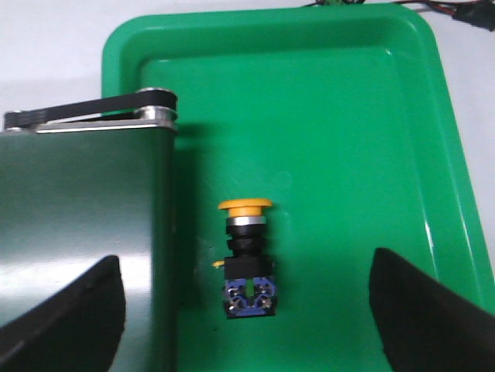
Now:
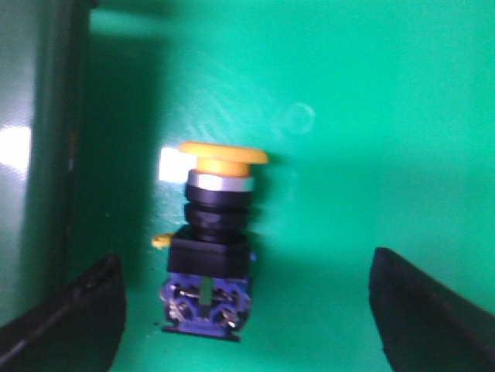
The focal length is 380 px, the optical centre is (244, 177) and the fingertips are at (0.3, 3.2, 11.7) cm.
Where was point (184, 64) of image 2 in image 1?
[211, 161]
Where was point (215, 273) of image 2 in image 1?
[253, 274]
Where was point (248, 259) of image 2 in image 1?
[271, 265]
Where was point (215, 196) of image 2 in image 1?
[246, 228]
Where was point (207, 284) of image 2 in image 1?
[250, 282]
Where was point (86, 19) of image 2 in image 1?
[173, 142]
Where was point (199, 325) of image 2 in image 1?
[248, 310]
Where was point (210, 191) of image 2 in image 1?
[242, 225]
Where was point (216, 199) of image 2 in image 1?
[247, 229]
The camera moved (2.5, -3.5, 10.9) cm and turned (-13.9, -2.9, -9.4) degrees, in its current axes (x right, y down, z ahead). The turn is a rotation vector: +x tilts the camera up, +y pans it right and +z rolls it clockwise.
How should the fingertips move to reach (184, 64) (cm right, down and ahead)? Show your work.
Same point in image 1: (211, 161)
Lens distortion: small
Corrected for the turn = (211, 161) rotated by (13.9, 2.9, 9.4) degrees = (240, 63)
Parallax in x = 240 - 184 = 56 px
Pixels from centre = 240 - 244 = -4 px
Depth = (focal length * move right - pixels from centre * move ahead) / parallax = (380 * 2.5 - (-4) * 10.9) / 56 = (950 - (-43.6)) / 56 = 993.6 / 56 = 17.7 cm
Right of the camera = (x - centre x) * depth / focal length = (184 - 244) * 17.7 / 380 = -2.8 cm
Down from the camera = (y - centre y) * depth / focal length = (64 - 177) * 17.7 / 380 = -5.3 cm
From the fingertips = (right, down, depth) - fingertips = (-2.8, -5.3, 17.7) - (0.3, 3.2, 11.7) = (-3.1, -8.5, 6.0) cm
Between the fingers? no
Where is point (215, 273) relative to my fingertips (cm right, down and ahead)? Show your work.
Same point in image 1: (253, 274)
Lens distortion: small
Corrected for the turn = (253, 274) rotated by (13.9, 2.9, 9.4) degrees = (264, 182)
Parallax in y = 182 - 273 = -91 px
Pixels from centre = 182 - 177 = 5 px
Depth = (focal length * move down - pixels from centre * move ahead) / parallax = (380 * (-3.5) - 5 * 10.9) / (-91) = (-1330 - 54.5) / (-91) = -1384.5 / (-91) = 15.2 cm
Right of the camera = (x - centre x) * depth / focal length = (215 - 244) * 15.2 / 380 = -1.2 cm
Down from the camera = (y - centre y) * depth / focal length = (273 - 177) * 15.2 / 380 = 3.8 cm
From the fingertips = (right, down, depth) - fingertips = (-1.2, 3.8, 15.2) - (0.3, 3.2, 11.7) = (-1.5, 0.6, 3.5) cm
Between the fingers? no
